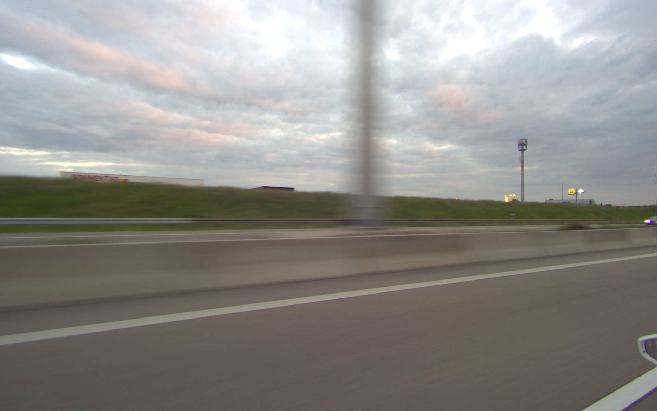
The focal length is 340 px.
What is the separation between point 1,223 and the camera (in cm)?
1764

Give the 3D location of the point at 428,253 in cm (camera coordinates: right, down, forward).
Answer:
(246, 112, 854)

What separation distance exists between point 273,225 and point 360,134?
69.6 feet

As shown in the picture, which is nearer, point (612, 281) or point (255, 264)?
point (255, 264)

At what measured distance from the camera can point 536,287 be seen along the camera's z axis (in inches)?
270

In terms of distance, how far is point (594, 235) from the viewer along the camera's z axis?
13.2 metres

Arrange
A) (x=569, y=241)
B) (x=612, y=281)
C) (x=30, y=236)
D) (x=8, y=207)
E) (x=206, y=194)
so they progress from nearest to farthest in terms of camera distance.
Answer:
(x=612, y=281) → (x=569, y=241) → (x=30, y=236) → (x=8, y=207) → (x=206, y=194)

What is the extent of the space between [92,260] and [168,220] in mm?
17973

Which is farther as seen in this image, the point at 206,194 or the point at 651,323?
the point at 206,194

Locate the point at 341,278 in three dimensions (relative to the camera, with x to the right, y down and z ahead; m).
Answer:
(0.22, 1.41, 7.01)

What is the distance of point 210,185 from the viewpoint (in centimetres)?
3109

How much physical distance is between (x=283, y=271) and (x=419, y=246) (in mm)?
3644

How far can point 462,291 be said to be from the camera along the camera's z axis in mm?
6383

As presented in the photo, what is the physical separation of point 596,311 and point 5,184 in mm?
31749

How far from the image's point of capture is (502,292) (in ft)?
20.9

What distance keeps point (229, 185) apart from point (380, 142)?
83.9ft

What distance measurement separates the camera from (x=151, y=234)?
63.6ft

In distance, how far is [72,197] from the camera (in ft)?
78.6

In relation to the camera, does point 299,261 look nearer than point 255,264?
No

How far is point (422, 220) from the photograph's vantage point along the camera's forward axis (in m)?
33.0

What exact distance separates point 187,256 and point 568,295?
272 inches

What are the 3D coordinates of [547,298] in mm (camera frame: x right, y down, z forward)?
(3864, 1557, 6013)

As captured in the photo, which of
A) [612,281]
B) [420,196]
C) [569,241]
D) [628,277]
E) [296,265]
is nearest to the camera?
[296,265]
